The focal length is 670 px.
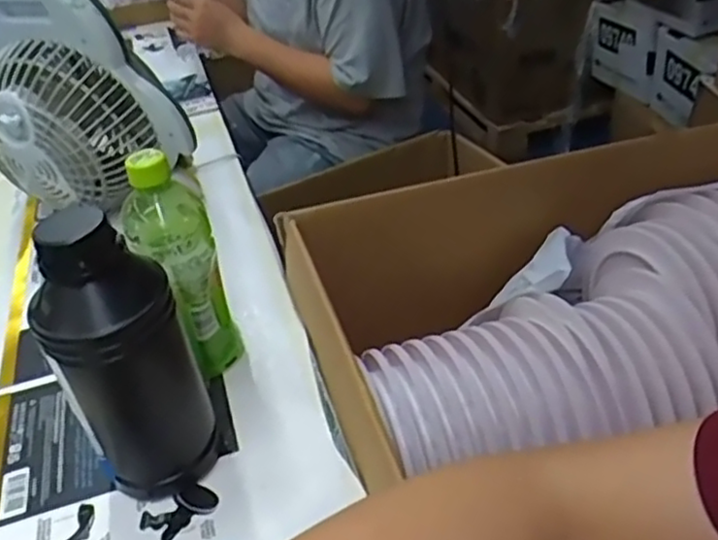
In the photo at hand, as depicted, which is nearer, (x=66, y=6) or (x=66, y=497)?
(x=66, y=497)

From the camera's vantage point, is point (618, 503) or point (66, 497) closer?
point (618, 503)

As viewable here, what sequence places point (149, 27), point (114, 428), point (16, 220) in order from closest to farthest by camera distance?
point (114, 428), point (16, 220), point (149, 27)

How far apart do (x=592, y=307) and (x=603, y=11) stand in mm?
1623

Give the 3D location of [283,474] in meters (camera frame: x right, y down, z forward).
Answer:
(-0.058, 0.157, 0.515)

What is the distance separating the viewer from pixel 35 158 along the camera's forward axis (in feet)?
2.387

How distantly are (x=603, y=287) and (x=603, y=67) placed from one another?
5.410 ft

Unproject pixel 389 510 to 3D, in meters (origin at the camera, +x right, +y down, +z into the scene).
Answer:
(0.015, 0.121, 0.337)

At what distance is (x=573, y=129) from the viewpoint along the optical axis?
2.373 meters

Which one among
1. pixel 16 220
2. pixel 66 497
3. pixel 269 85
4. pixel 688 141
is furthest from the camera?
pixel 269 85

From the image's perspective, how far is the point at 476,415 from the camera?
0.556 meters

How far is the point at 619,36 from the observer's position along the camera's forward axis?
1.996m

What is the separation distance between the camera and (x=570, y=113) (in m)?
2.281

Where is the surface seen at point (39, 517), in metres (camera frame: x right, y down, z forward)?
(-0.238, 0.184, 0.503)

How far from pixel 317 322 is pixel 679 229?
36.7 cm

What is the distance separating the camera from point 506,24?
6.802ft

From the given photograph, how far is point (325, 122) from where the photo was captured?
1.233 m

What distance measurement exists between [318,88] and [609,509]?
36.58 inches

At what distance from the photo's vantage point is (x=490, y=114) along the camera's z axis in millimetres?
2518

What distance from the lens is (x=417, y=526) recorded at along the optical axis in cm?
32.8

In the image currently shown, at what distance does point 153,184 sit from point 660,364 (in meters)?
0.446

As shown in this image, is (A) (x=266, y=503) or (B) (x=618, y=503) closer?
(B) (x=618, y=503)

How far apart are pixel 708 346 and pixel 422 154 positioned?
0.667 m
